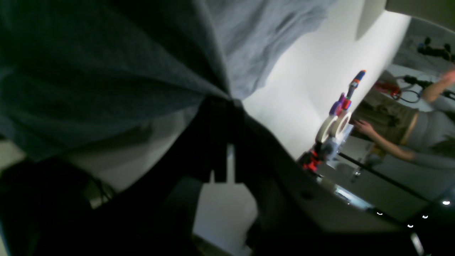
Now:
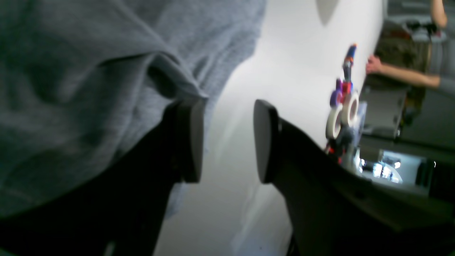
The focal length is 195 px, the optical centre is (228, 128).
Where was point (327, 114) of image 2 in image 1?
[324, 120]
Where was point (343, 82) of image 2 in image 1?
[345, 98]
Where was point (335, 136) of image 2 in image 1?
[322, 141]
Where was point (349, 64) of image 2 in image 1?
[355, 85]
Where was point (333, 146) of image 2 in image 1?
[317, 150]
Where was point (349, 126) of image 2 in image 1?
[335, 138]
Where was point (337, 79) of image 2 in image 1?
[342, 93]
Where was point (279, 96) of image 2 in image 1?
[309, 78]
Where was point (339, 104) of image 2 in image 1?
[335, 115]
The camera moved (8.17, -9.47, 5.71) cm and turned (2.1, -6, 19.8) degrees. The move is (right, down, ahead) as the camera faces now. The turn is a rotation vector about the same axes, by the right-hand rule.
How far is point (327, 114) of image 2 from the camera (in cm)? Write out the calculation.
In image 1: (324, 120)
Lens distortion: small
Without the rotation = (324, 120) rotated by (-2.1, 6, -19.8) degrees = (342, 89)
Disparity in y = 89 - 114 = -25 px
Pixels from centre = 89 - 128 = -39 px
Depth = (focal length × move down - pixels from centre × move ahead) / disparity = (195 × (-9.47) - (-39) × 5.71) / (-25) = (-1846.65 - (-222.69)) / (-25) = -1623.96 / (-25) = 65.0 cm
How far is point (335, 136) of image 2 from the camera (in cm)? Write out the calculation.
In image 1: (322, 141)
Lens distortion: small
Without the rotation = (322, 141) rotated by (-2.1, 6, -19.8) degrees = (348, 111)
Disparity in y = 111 - 136 = -25 px
Pixels from centre = 111 - 128 = -17 px
Depth = (focal length × move down - pixels from centre × move ahead) / disparity = (195 × (-9.47) - (-17) × 5.71) / (-25) = (-1846.65 - (-97.07)) / (-25) = -1749.58 / (-25) = 70.0 cm
